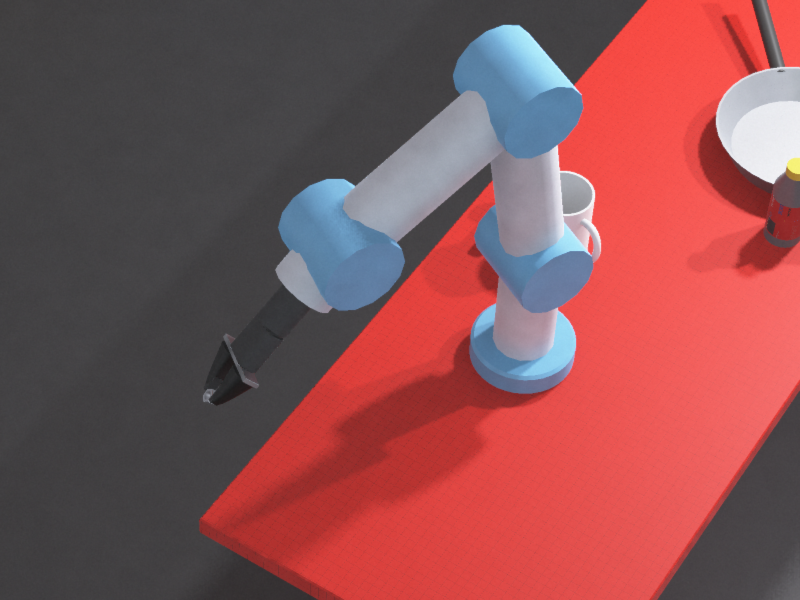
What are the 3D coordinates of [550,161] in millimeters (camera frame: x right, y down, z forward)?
(171, -157, 2628)

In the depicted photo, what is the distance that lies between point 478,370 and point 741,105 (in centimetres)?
61.1

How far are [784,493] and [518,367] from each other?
3.135ft

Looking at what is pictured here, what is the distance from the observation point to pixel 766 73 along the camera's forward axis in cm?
324.9

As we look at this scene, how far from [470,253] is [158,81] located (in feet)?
4.439

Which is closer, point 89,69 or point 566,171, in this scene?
point 566,171

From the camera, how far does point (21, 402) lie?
3767 mm

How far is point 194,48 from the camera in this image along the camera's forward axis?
432.0cm

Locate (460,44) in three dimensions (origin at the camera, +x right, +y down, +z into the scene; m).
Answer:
(0.114, -0.481, 4.352)

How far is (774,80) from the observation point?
3.255m

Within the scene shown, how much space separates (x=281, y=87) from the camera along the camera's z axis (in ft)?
13.979

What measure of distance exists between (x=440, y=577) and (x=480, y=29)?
1.853 m

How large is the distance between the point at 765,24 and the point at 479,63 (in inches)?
34.37

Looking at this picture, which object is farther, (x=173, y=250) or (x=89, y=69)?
(x=89, y=69)

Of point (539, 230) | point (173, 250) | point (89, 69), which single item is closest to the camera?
point (539, 230)

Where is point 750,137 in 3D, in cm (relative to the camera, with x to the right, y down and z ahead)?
(48.8, -22.6, 321.9)

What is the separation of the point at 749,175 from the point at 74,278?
1.314 metres

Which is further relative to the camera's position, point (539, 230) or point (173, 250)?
point (173, 250)

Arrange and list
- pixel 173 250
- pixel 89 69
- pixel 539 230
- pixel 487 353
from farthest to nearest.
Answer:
pixel 89 69, pixel 173 250, pixel 487 353, pixel 539 230

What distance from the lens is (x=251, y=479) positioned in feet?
9.237

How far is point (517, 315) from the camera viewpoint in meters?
2.844

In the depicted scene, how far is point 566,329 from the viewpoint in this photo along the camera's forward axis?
2.941 m

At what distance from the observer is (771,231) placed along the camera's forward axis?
308.1 centimetres
